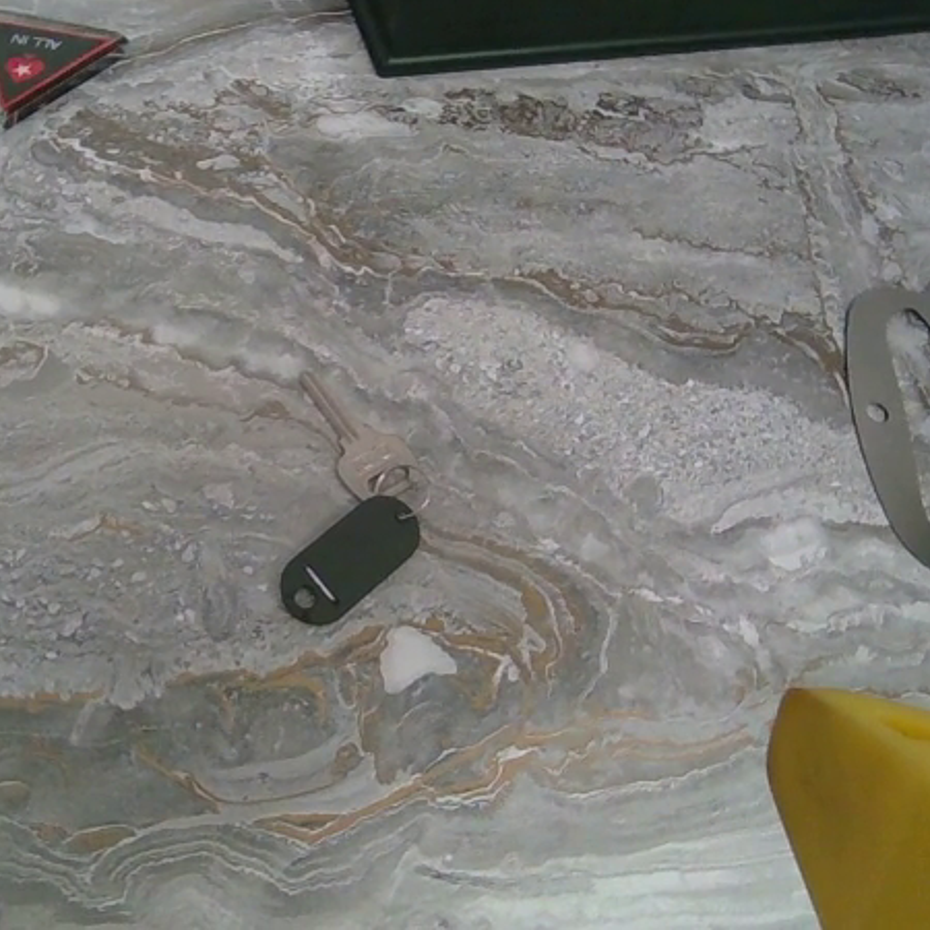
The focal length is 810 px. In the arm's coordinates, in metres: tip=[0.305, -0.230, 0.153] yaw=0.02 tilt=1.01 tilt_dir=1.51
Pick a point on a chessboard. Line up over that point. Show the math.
Chessboard: at (443, 5)
Where the gripper would land: (297, 847)
Error right in the image ≈ 0.045 m
Error up in the image ≈ 0.310 m
Image right, in the arm's axes = (cos(yaw), sin(yaw)) = (cos(0.02), sin(0.02)) = (1.000, 0.020)
Image up, in the arm's axes = (-sin(yaw), cos(yaw)) = (-0.020, 1.000)
Move = error right · image right + error up · image up = 0.045 · (1.000, 0.020) + 0.310 · (-0.020, 1.000) = (0.039, 0.311) m
Goal = tip + move = (0.305, -0.230) + (0.039, 0.311) = (0.344, 0.081) m
Distance to move = √(0.039² + 0.311²) = 0.313 m
Already lined up (within 0.02 m)? 0.313 ≥ 0.02, so no
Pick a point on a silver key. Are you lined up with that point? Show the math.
Silver key: at (377, 466)
Where the gripper would land: (297, 847)
Error right in the image ≈ 0.020 m
Error up in the image ≈ 0.111 m
Image right, in the arm's axes = (cos(yaw), sin(yaw)) = (cos(0.02), sin(0.02)) = (1.000, 0.020)
Image up, in the arm's axes = (-sin(yaw), cos(yaw)) = (-0.020, 1.000)
Move = error right · image right + error up · image up = 0.020 · (1.000, 0.020) + 0.111 · (-0.020, 1.000) = (0.018, 0.111) m
Goal = tip + move = (0.305, -0.230) + (0.018, 0.111) = (0.323, -0.119) m
Distance to move = √(0.018² + 0.111²) = 0.112 m
Lined up (within 0.02 m)? 0.112 ≥ 0.02, so no
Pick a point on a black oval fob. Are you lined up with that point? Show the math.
Black oval fob: at (364, 548)
Where the gripper would land: (297, 847)
Error right in the image ≈ 0.017 m
Error up in the image ≈ 0.081 m
Image right, in the arm's axes = (cos(yaw), sin(yaw)) = (cos(0.02), sin(0.02)) = (1.000, 0.020)
Image up, in the arm's axes = (-sin(yaw), cos(yaw)) = (-0.020, 1.000)
Move = error right · image right + error up · image up = 0.017 · (1.000, 0.020) + 0.081 · (-0.020, 1.000) = (0.015, 0.081) m
Goal = tip + move = (0.305, -0.230) + (0.015, 0.081) = (0.320, -0.149) m
Distance to move = √(0.015² + 0.081²) = 0.082 m
Lined up (within 0.02 m)? 0.082 ≥ 0.02, so no
